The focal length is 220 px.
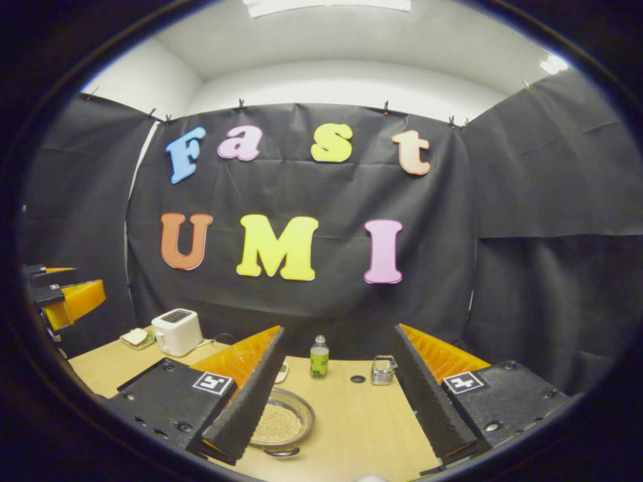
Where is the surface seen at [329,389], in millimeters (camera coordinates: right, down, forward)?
(15, 567, 565)

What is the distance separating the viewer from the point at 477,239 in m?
0.872

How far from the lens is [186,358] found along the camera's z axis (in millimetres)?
602

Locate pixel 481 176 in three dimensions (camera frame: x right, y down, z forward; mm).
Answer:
(791, -377, 811)

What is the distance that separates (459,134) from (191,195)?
1542 mm

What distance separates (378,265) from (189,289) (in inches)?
36.94

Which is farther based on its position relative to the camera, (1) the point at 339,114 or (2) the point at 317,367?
(1) the point at 339,114

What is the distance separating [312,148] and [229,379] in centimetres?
109.5

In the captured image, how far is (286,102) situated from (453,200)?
112.0 centimetres

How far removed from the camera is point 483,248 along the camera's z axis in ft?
2.677

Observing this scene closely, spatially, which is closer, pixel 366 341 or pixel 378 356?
pixel 378 356

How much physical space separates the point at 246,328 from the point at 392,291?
711mm

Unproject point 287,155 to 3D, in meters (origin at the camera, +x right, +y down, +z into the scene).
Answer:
(-0.173, -0.480, 0.985)

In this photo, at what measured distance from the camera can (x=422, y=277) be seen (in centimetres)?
89.4

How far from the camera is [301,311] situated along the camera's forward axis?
912mm

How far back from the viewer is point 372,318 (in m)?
0.894

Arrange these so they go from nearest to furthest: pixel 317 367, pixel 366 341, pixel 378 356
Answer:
pixel 317 367 → pixel 378 356 → pixel 366 341

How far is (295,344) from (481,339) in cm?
88.4

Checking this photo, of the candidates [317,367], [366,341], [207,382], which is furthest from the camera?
[366,341]

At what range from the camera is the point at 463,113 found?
94.6cm

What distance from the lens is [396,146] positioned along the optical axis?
955 millimetres

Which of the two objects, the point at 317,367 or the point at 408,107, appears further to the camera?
the point at 408,107

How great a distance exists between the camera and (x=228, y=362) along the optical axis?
0.085m
